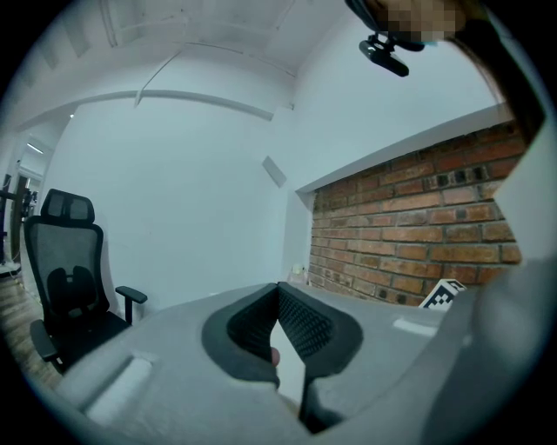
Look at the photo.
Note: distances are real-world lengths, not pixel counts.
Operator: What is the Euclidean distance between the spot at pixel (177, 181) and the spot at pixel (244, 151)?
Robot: 51.1 centimetres
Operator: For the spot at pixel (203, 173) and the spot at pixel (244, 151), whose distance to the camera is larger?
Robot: the spot at pixel (244, 151)
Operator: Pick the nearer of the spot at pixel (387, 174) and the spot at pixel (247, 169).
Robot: the spot at pixel (387, 174)
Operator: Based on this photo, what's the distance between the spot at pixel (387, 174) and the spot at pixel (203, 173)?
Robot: 102.2 centimetres
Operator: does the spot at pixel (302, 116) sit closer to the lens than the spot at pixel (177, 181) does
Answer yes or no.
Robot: no
